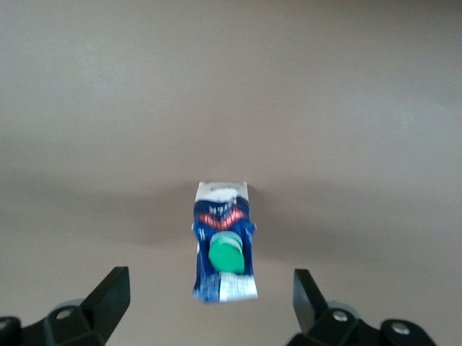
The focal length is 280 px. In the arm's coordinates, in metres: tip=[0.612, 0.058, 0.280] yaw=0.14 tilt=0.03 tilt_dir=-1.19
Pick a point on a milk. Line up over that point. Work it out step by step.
Milk: pixel (224, 238)
Spot straight below the gripper: (220, 206)
Error right in the picture ≈ 0.005 m
Error up in the picture ≈ -0.012 m
Picture right, in the arm's axes = (cos(yaw), sin(yaw)) = (cos(0.14), sin(0.14)) = (0.990, 0.140)
Picture up, in the arm's axes = (-sin(yaw), cos(yaw)) = (-0.140, 0.990)
Move = error right × picture right + error up × picture up = 0.005 × (0.990, 0.140) + (-0.012) × (-0.140, 0.990) = (0.007, -0.011) m
New position = tip + move = (0.612, 0.058) + (0.007, -0.011) = (0.619, 0.047) m
Distance to move = √(0.007² + (-0.011)²) = 0.013 m
Already lined up (within 0.02 m)? 0.013 < 0.02, so yes
